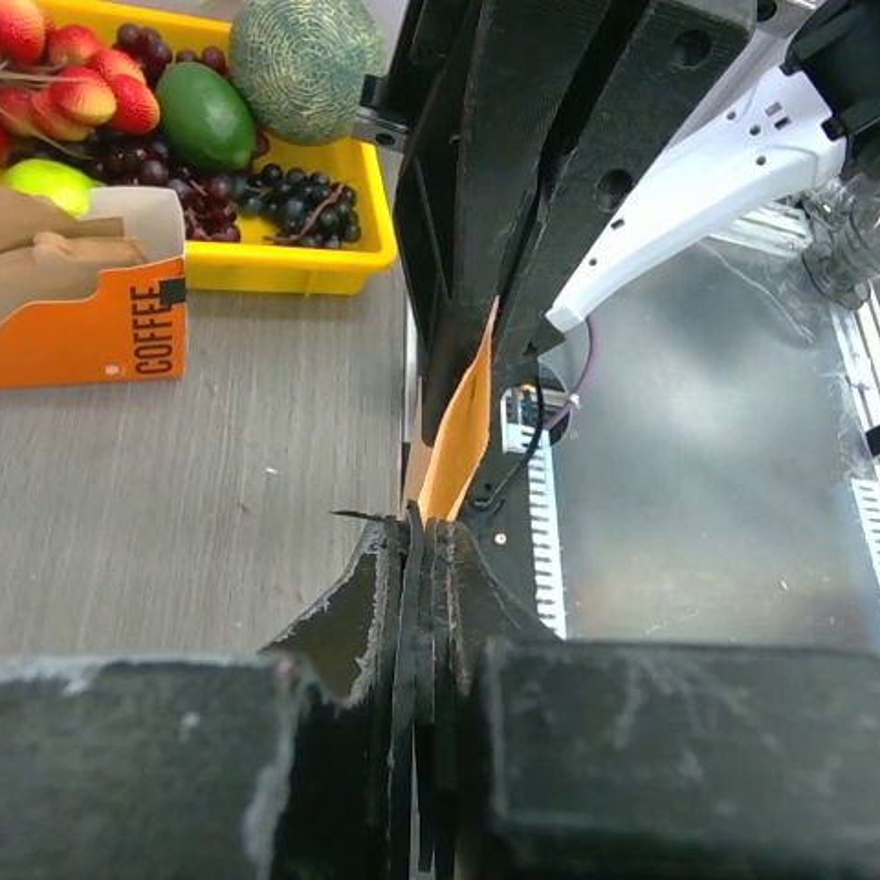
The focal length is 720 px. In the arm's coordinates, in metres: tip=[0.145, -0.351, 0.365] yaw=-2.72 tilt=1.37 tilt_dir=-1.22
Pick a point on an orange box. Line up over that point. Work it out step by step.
Orange box: at (123, 334)
Going straight down, the gripper lands at: (253, 725)
Error right in the image ≈ -0.112 m
Error up in the image ≈ 0.224 m
Image right, in the arm's axes = (cos(yaw), sin(yaw)) = (cos(-2.72), sin(-2.72)) = (-0.912, -0.409)
Image up, in the arm's axes = (-sin(yaw), cos(yaw)) = (0.409, -0.912)
Move = error right * image right + error up * image up = -0.112 * (-0.912, -0.409) + 0.224 * (0.409, -0.912) = (0.194, -0.158) m
New position = tip + move = (0.145, -0.351) + (0.194, -0.158) = (0.339, -0.509) m
Distance to move = sqrt(0.194^2 + (-0.158)^2) = 0.250 m
Lined up to begin with (within 0.02 m)? 0.250 >= 0.02, so no
